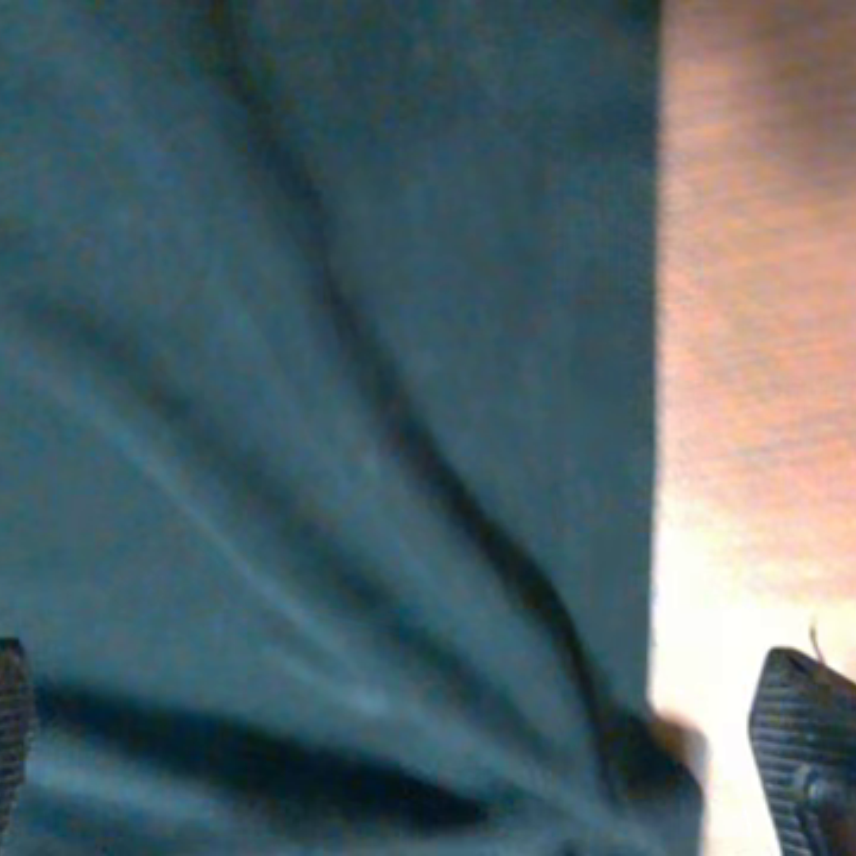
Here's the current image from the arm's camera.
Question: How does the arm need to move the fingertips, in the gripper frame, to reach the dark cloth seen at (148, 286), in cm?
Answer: Left 5.4 cm / up 2.8 cm / forward 9.5 cm

